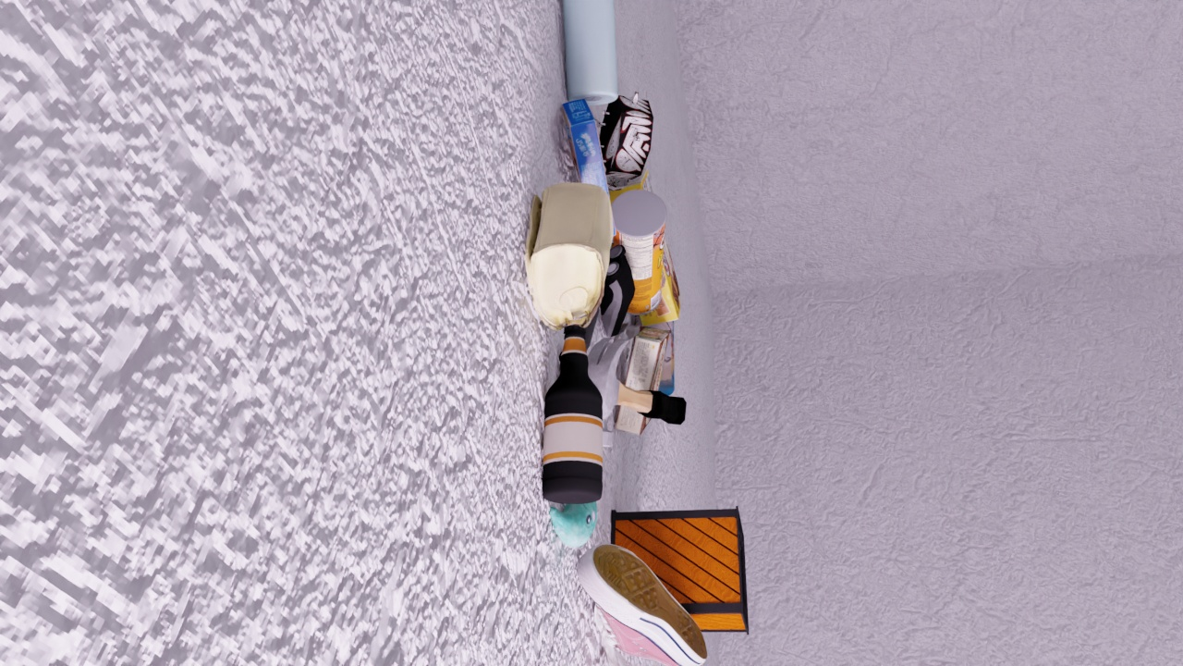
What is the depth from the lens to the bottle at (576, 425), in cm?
85.7
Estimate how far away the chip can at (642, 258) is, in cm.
120.0
